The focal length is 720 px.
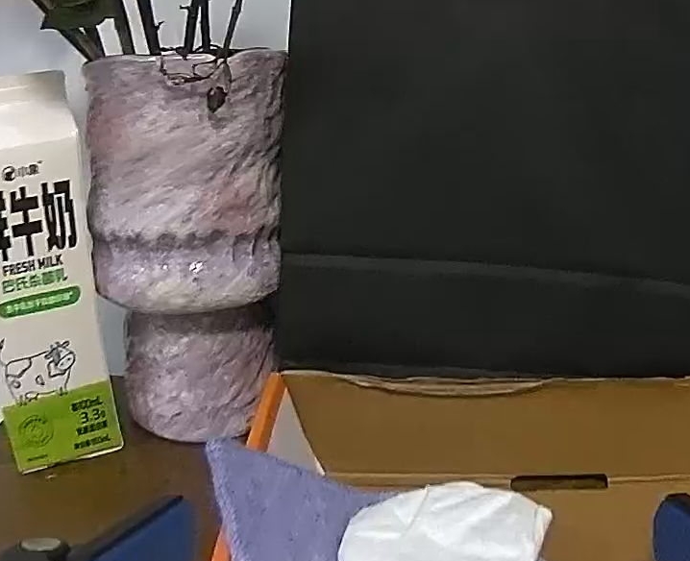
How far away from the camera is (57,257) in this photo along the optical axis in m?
0.384

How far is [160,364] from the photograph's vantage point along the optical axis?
1.413ft

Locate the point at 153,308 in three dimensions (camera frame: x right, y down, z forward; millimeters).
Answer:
(-110, 15, 401)

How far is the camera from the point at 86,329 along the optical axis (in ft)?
1.325

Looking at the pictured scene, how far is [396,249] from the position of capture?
0.391 metres

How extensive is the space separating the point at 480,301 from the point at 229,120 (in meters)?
0.170

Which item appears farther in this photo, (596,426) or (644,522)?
(596,426)

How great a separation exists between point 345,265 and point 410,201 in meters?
0.051

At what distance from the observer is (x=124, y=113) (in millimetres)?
374

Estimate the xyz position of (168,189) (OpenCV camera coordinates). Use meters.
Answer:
(-0.097, -0.050, 0.382)

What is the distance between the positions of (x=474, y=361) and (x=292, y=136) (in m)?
0.161

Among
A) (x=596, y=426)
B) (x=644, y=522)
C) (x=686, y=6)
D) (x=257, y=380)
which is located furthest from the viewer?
(x=257, y=380)

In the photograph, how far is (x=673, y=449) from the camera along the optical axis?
1.257 ft

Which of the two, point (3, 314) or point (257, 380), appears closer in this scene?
point (3, 314)

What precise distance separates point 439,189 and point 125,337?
225 mm

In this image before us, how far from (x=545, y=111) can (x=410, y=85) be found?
2.83 inches

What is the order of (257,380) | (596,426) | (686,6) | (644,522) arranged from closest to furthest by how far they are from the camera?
(686,6) < (644,522) < (596,426) < (257,380)

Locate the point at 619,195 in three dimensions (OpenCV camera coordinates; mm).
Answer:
(145, -47, 360)

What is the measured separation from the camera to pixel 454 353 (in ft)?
1.310

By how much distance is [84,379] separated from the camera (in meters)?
0.410

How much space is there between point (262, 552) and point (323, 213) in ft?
0.663

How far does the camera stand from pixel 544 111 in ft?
1.174
